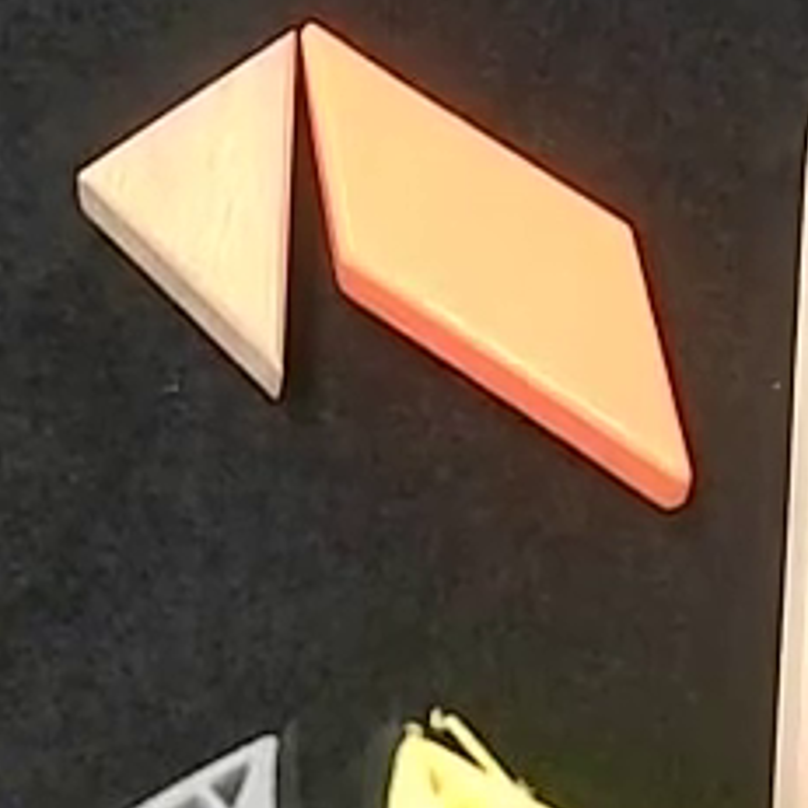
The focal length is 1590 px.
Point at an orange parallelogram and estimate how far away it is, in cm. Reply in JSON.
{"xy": [498, 253], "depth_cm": 18.5}
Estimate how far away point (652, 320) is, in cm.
19.3
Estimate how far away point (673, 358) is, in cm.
19.1
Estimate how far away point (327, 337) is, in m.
0.189
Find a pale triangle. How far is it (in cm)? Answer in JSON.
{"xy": [215, 190], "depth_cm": 19.0}
